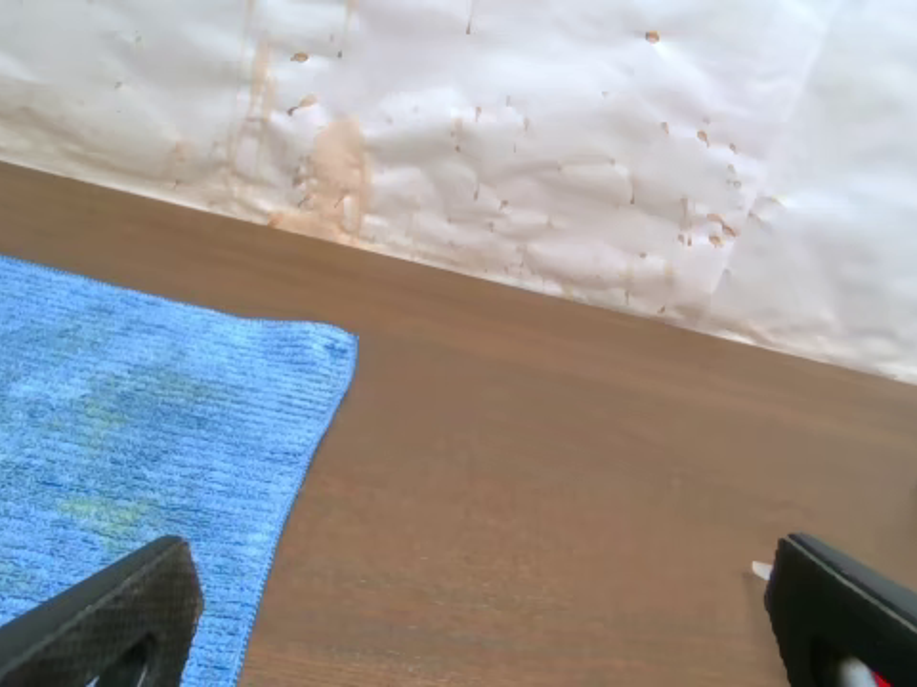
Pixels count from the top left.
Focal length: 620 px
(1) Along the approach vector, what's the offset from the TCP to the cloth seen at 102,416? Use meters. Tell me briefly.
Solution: Roughly 0.201 m ahead of the tips.
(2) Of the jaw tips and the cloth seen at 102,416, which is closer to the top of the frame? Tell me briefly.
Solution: The cloth seen at 102,416 is nearer the top of the frame than the jaw tips.
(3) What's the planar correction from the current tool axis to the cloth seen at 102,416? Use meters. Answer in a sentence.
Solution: Move the gripper 0.214 m to the left and 0.112 m down.
